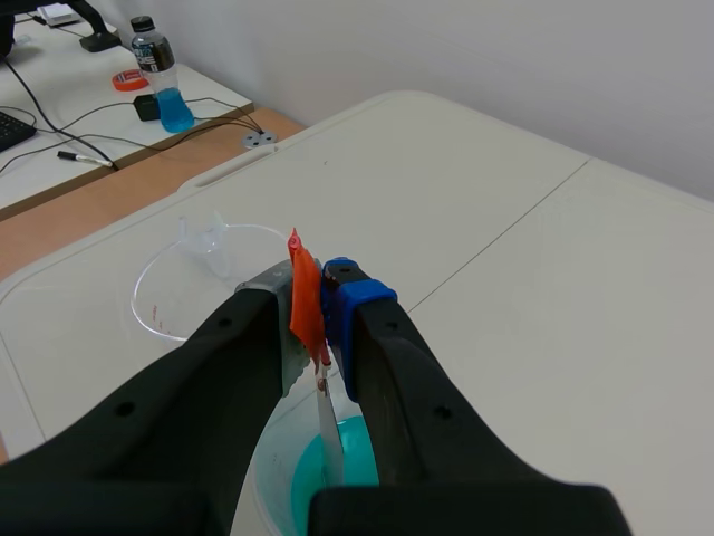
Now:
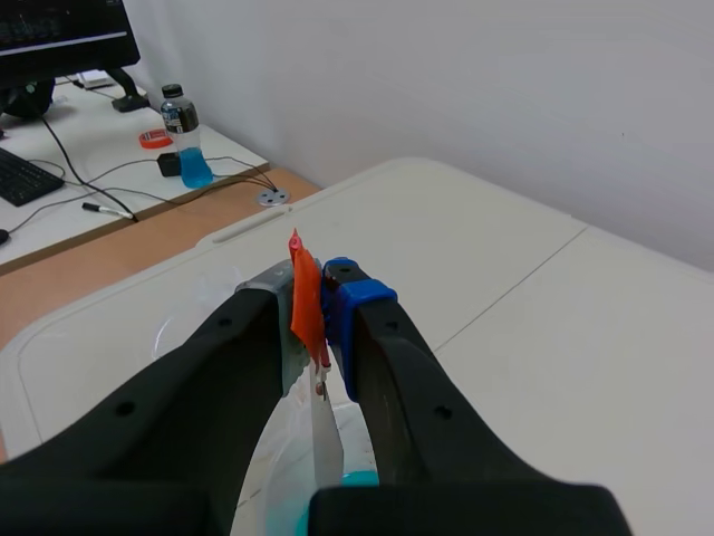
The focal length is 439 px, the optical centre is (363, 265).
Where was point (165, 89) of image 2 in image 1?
[134, 22]
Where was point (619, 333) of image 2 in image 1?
[620, 268]
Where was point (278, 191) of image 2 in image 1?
[264, 133]
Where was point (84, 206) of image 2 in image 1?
[59, 154]
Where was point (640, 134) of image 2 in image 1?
[649, 55]
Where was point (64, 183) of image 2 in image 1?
[36, 131]
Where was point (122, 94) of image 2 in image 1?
[90, 31]
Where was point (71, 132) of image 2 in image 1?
[39, 75]
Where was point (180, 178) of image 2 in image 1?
[159, 121]
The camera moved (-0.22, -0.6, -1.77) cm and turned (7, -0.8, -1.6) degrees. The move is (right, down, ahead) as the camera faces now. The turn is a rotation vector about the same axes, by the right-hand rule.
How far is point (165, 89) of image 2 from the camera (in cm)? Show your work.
Match in image 1: (134, 22)
Lens distortion: small
Corrected for the turn = (134, 22) rotated by (-7, 0.8, 1.6) degrees = (160, 84)
Disparity in x = 160 - 165 = -5 px, too small to triangulate
Depth by eye ≈ 88.3 cm
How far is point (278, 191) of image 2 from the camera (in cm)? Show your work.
Match in image 1: (264, 133)
Lens distortion: small
Corrected for the turn = (264, 133) rotated by (-7, 0.8, 1.6) degrees = (276, 187)
Disparity in y = 187 - 191 = -4 px, too small to triangulate
Depth by eye ≈ 99.0 cm
